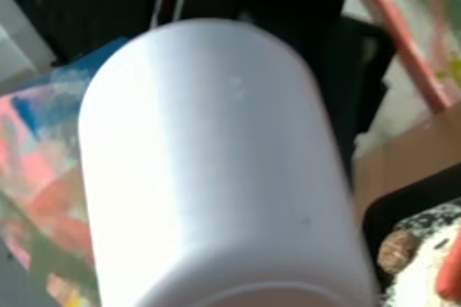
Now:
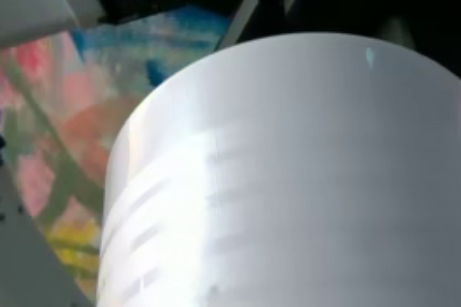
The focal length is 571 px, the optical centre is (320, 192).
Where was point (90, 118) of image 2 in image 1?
[55, 192]
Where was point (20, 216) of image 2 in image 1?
[11, 262]
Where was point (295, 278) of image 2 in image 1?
moved
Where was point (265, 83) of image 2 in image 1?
moved
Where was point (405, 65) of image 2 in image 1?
moved
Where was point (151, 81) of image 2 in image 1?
hidden
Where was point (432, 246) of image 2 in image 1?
moved
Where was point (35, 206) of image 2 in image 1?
hidden
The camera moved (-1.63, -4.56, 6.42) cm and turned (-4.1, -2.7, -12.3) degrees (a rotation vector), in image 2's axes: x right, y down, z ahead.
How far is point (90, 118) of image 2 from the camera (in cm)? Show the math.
Match in image 1: (55, 192)
Lens distortion: small
With the camera's turn undone = (55, 192) rotated by (4.1, 2.7, 12.3) degrees = (96, 99)
Disparity in y = 99 − 118 = -19 px
Pixels from centre = 99 − 192 = -93 px
Depth = (focal length × move down − pixels from centre × move ahead) / disparity = (571 × (-4.56) − (-93) × 6.42) / (-19) = (-2603.76 − (-597.06)) / (-19) = -2006.7 / (-19) = 105.6 cm
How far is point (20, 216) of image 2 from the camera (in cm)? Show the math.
Match in image 1: (11, 262)
Lens distortion: small
With the camera's turn undone = (11, 262) rotated by (4.1, 2.7, 12.3) degrees = (42, 157)
Disparity in y = 157 − 216 = -59 px
Pixels from centre = 157 − 192 = -35 px
Depth = (focal length × move down − pixels from centre × move ahead) / disparity = (571 × (-4.56) − (-35) × 6.42) / (-59) = (-2603.76 − (-224.7)) / (-59) = -2379.06 / (-59) = 40.3 cm
